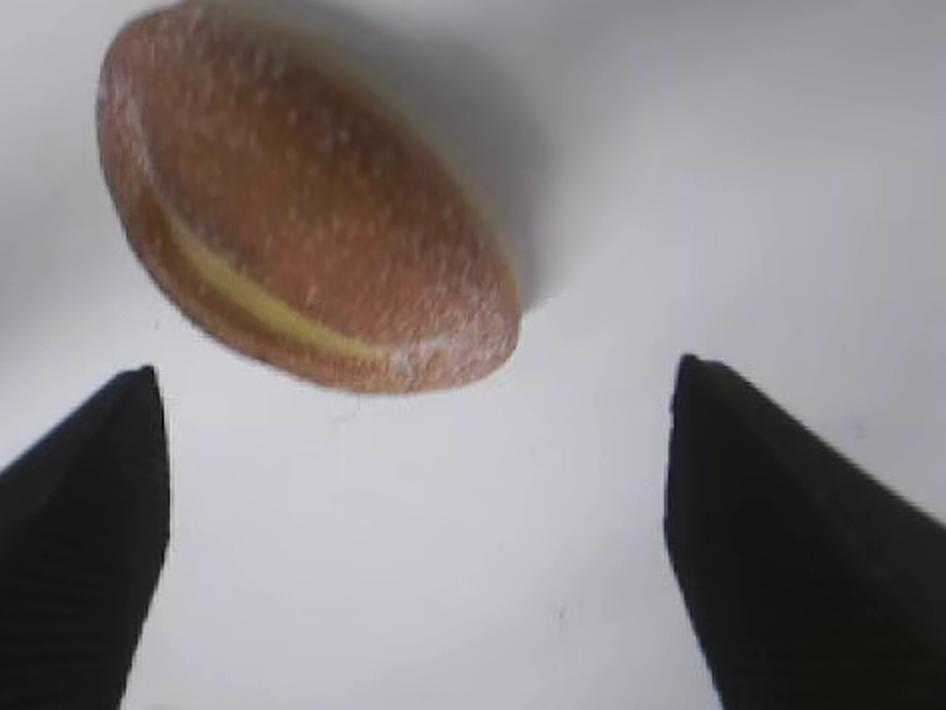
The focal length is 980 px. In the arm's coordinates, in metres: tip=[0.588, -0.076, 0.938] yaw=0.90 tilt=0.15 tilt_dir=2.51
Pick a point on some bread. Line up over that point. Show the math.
Bread: at (301, 207)
Where the gripper would land: (410, 259)
Error right in the picture ≈ -0.020 m
Error up in the picture ≈ 0.011 m
Picture right, in the arm's axes = (cos(yaw), sin(yaw)) = (cos(0.90), sin(0.90)) = (0.622, 0.783)
Picture up, in the arm's axes = (-sin(yaw), cos(yaw)) = (-0.783, 0.622)
Move = error right * picture right + error up * picture up = -0.020 * (0.622, 0.783) + 0.011 * (-0.783, 0.622) = (-0.021, -0.009) m
New position = tip + move = (0.588, -0.076) + (-0.021, -0.009) = (0.567, -0.085) m
Distance to move = sqrt((-0.021)^2 + (-0.009)^2) = 0.023 m
Lined up already (within 0.02 m)? 0.023 >= 0.02, so no
